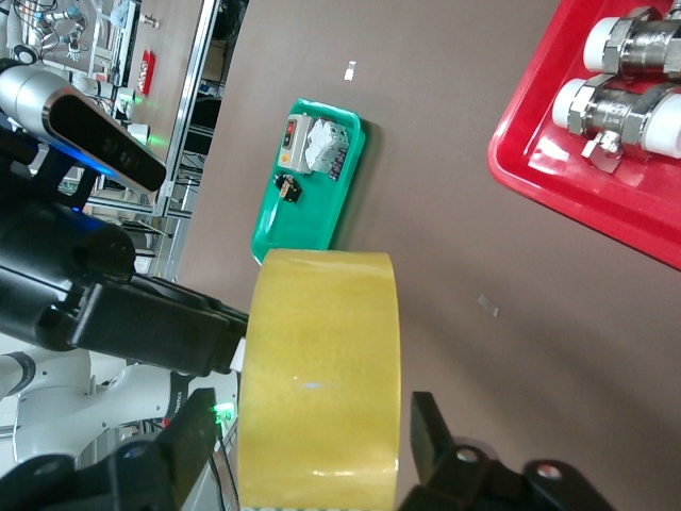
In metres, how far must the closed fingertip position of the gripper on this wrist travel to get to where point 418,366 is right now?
0.360

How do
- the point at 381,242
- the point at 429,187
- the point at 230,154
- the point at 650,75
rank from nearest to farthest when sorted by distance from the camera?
the point at 650,75, the point at 429,187, the point at 381,242, the point at 230,154

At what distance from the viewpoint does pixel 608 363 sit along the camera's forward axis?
334mm

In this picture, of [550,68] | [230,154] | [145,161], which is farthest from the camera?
[230,154]

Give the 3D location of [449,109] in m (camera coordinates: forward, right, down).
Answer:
(0.510, 0.132, -0.184)

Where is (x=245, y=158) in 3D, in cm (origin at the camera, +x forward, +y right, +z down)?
(107.2, -25.5, -25.8)

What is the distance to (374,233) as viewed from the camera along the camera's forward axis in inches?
23.77

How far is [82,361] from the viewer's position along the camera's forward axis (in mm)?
772

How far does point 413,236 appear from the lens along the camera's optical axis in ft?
1.760

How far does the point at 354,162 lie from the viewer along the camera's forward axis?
2.097 feet

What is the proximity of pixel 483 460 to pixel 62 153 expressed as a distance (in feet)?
0.820

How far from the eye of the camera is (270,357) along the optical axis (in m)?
0.139

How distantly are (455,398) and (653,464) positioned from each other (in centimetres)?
18.3

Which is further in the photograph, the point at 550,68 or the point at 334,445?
the point at 550,68

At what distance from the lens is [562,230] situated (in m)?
0.378

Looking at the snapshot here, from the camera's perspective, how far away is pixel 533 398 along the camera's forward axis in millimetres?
381

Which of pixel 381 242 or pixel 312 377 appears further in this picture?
pixel 381 242

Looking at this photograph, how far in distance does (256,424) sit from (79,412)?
745 millimetres

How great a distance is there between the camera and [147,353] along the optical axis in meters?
0.220

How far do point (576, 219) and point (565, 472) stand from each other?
1.019ft

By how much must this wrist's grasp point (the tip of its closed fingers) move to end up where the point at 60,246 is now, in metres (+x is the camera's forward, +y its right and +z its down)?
(0.053, -0.140, -0.066)

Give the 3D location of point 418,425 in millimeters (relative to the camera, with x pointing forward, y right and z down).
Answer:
(137, 25, 56)

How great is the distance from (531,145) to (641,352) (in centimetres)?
21.2

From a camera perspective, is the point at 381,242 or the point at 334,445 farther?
the point at 381,242

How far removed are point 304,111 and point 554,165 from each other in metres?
0.513

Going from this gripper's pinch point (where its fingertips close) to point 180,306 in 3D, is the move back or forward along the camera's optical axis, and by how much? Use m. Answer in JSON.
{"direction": "forward", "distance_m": 0.063}

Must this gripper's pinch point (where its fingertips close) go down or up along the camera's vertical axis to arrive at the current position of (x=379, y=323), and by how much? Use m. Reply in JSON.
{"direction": "up", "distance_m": 0.037}
